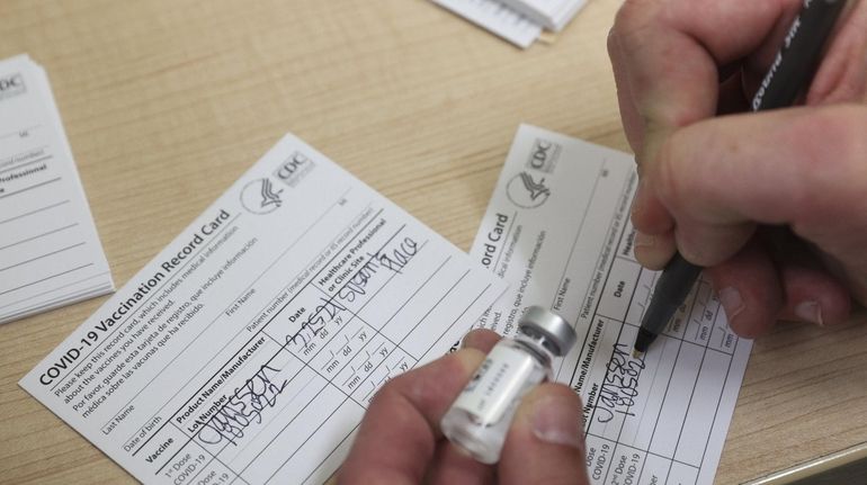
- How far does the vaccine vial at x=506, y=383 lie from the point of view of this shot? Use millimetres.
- 266 millimetres
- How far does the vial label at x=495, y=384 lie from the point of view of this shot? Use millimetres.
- 265 millimetres
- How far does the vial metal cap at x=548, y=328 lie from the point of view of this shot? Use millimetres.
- 274 millimetres
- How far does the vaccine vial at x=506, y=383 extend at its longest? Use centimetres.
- 3.5 centimetres
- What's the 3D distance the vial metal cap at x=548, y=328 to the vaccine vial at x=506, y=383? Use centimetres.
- 1.7 centimetres
